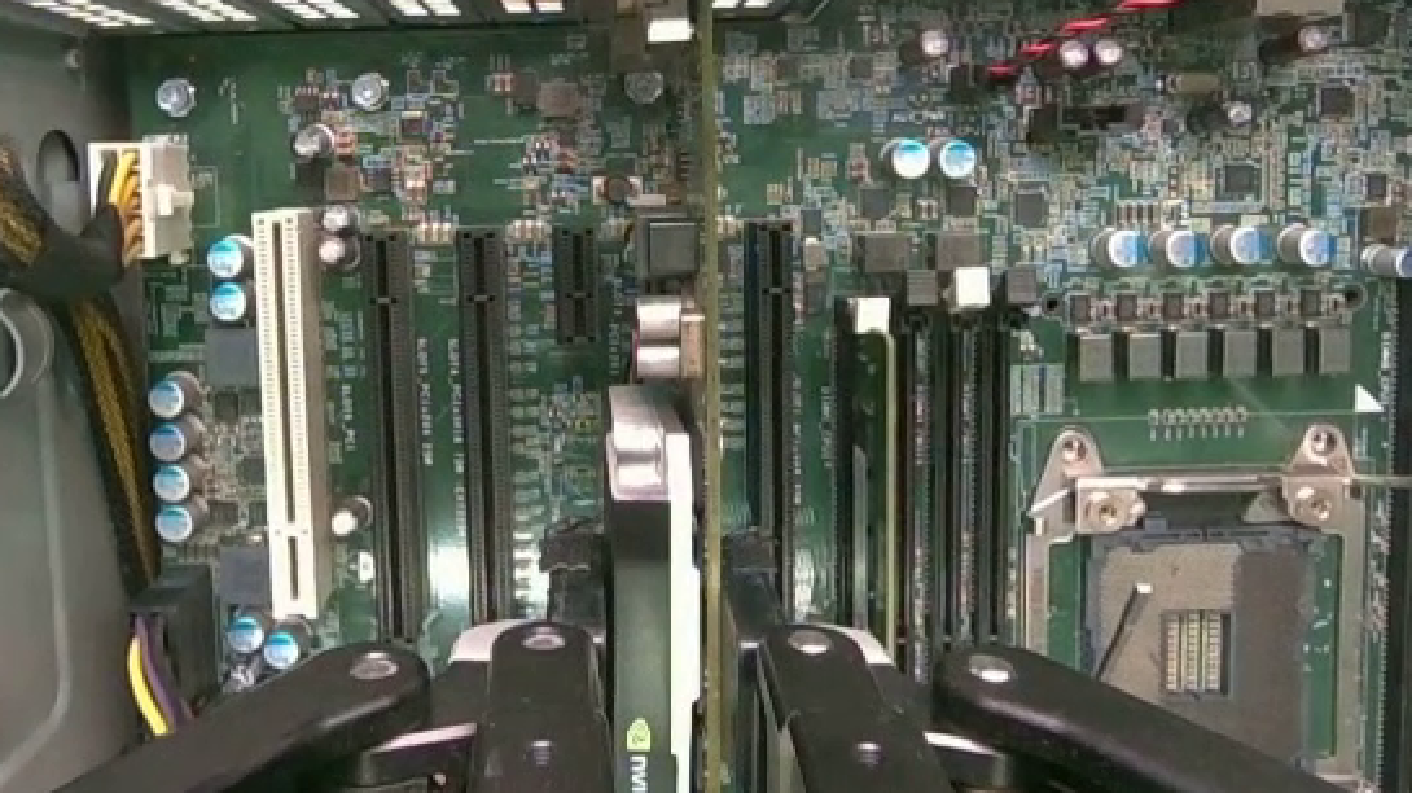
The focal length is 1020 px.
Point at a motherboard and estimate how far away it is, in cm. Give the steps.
Position in the image: (1060, 358)
Opposite edges: (147, 298), (1404, 370)
Apparent size = √((1404 - 147)² + (370 - 298)²) = 1259 px
True size ≈ 27.6 cm
Distance = focal length × true size / apparent size = 1020 × 27.6 / 1259 = 22.4 cm
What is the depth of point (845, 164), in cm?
21.9
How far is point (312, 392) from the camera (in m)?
0.215
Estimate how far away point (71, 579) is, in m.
0.202
